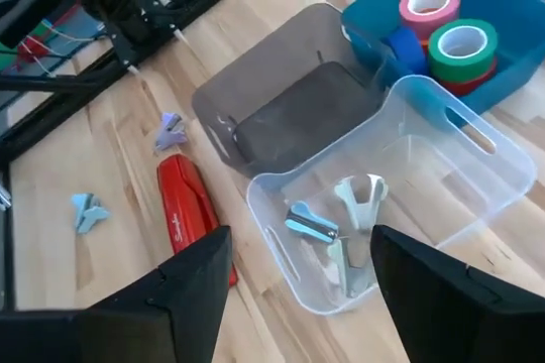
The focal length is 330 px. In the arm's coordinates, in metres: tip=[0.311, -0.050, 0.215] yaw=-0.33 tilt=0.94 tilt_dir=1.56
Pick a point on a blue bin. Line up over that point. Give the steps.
Blue bin: at (528, 21)
Spot straight below the gripper: (388, 316)
Error right in the picture ≈ 0.174 m
Error up in the picture ≈ 0.242 m
Picture right, in the arm's axes = (cos(yaw), sin(yaw)) = (cos(-0.33), sin(-0.33)) = (0.946, -0.324)
Picture up, in the arm's axes = (-sin(yaw), cos(yaw)) = (0.324, 0.946)
Move = error right × picture right + error up × picture up = 0.174 × (0.946, -0.324) + 0.242 × (0.324, 0.946) = (0.243, 0.173) m
Target = tip + move = (0.311, -0.050) + (0.243, 0.173) = (0.554, 0.123) m
Length of the move = √(0.243² + 0.173²) = 0.298 m
Lined up to begin with (within 0.02 m)? 0.298 ≥ 0.02, so no
